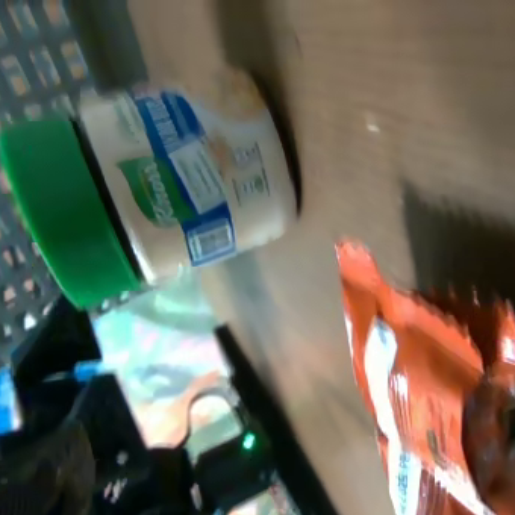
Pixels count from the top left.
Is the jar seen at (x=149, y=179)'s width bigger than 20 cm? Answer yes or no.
no
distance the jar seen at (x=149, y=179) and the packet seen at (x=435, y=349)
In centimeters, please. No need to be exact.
10 cm
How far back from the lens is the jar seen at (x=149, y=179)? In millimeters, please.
151 mm
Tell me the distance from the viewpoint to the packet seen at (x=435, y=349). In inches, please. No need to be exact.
3 in
